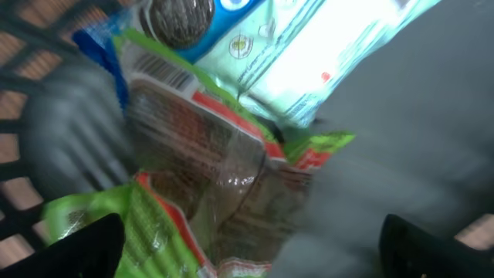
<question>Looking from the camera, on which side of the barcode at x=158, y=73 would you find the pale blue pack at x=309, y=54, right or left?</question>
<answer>right</answer>
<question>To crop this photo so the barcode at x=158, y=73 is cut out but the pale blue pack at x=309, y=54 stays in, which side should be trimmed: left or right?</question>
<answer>left</answer>
